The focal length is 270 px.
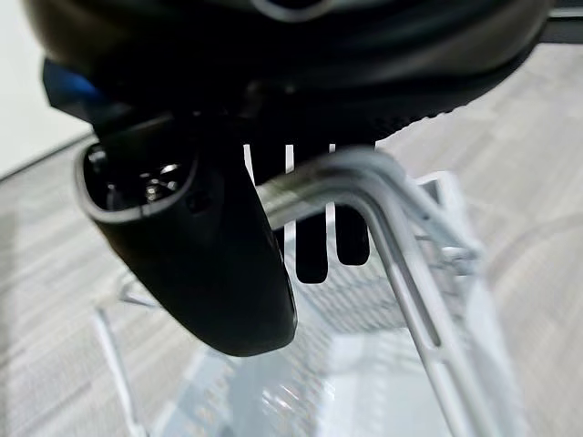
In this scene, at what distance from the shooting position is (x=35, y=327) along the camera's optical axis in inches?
40.49

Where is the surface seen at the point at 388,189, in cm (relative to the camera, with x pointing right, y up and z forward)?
(3.3, 1.2, 9.1)

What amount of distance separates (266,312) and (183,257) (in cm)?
3.5

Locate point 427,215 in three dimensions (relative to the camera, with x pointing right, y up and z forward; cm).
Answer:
(7.2, 0.6, 14.5)

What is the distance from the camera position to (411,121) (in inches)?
2.50

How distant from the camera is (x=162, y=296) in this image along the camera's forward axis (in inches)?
2.71

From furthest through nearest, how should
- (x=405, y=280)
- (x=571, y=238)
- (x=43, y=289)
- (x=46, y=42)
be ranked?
1. (x=43, y=289)
2. (x=571, y=238)
3. (x=405, y=280)
4. (x=46, y=42)

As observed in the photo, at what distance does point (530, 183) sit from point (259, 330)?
1065 millimetres

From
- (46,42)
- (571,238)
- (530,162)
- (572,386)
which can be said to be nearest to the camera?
(46,42)

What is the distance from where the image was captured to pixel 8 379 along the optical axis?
878 mm

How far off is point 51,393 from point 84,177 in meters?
1.101

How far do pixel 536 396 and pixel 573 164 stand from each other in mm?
742

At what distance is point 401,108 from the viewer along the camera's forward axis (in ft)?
0.190

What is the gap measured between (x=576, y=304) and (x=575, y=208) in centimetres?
31.3

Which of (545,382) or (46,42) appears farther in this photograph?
(545,382)

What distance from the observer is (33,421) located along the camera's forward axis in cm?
73.9

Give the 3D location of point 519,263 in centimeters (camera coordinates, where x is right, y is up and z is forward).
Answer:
(56.2, -8.8, 67.1)

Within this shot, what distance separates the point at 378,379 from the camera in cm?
45.9

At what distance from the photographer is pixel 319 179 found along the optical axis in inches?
3.69

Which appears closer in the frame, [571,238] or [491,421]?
[491,421]

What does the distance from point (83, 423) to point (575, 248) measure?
4.270 feet

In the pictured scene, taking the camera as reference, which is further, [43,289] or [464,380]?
[43,289]

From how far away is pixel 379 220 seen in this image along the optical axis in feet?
0.318
